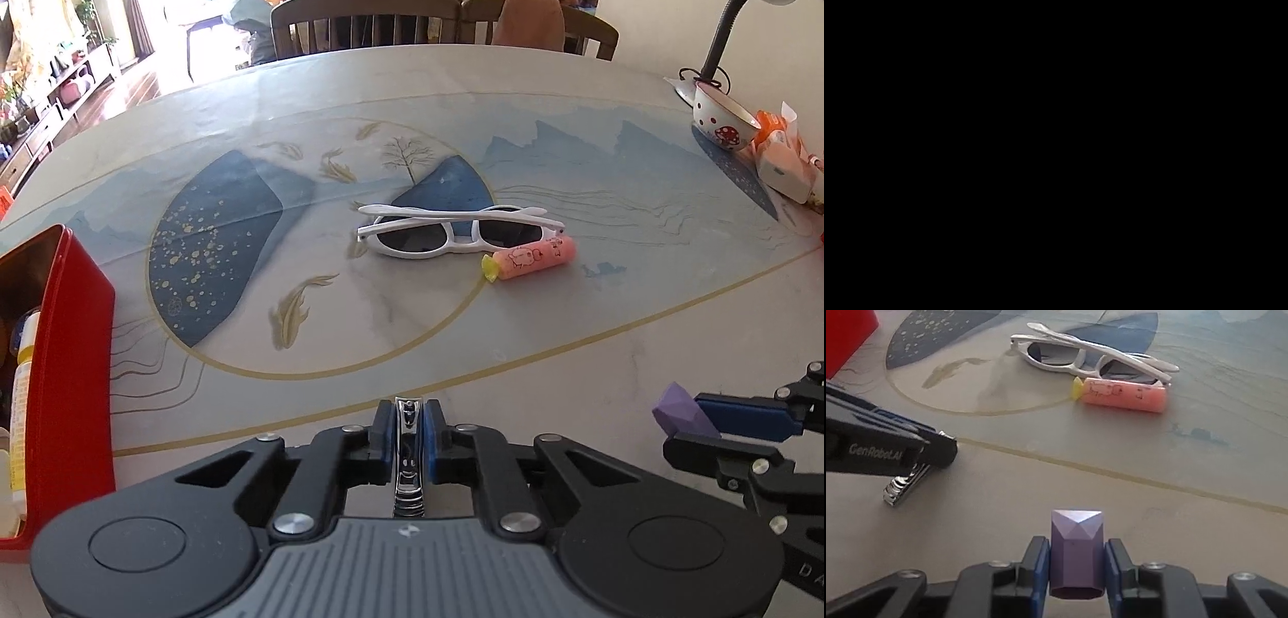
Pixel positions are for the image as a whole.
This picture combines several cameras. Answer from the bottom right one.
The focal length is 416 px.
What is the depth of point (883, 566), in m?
0.20
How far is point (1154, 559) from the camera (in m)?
0.20
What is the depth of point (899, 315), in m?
0.38
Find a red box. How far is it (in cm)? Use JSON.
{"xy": [826, 324], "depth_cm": 30.4}
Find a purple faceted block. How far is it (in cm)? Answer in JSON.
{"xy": [1076, 550], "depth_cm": 13.3}
